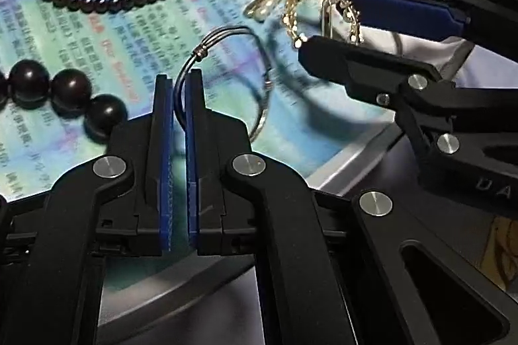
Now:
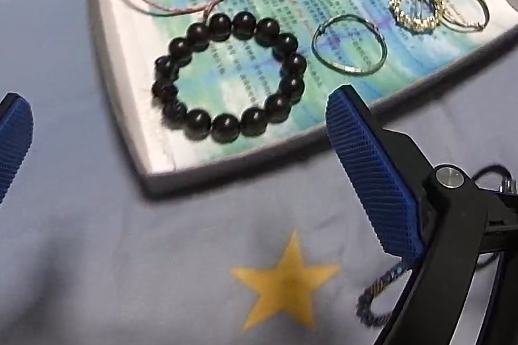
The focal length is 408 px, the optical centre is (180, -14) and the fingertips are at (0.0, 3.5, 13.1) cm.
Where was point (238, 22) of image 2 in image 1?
[18, 81]
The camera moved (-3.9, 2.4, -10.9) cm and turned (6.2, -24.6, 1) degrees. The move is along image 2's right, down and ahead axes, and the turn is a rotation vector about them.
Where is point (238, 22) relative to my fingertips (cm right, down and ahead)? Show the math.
In image 1: (18, 81)
Lens distortion: large, but it has little effect on this depth
Corrected for the turn = (18, 81) rotated by (-6.2, 24.6, -1) degrees = (201, 122)
Parallax in y = 122 − 22 = 100 px
Pixels from centre = 122 − (-14) = 136 px
Depth = (focal length × move down − pixels from centre × move ahead) / parallax = (408 × 2.4 − 136 × (-10.9)) / 100 = (979.2 − (-1482.4)) / 100 = 2461.6 / 100 = 24.6 cm
Right of the camera = (x − centre x) × depth / focal length = (238 − 180) × 24.6 / 408 = 3.5 cm
Down from the camera = (y − centre y) × depth / focal length = (22 − (-14)) × 24.6 / 408 = 2.2 cm
Offset = (right, down, depth) − fingertips = (3.5, 2.2, 24.6) − (0.0, 3.5, 13.1) = (3.5, -1.3, 11.5) cm
Between the fingers? no
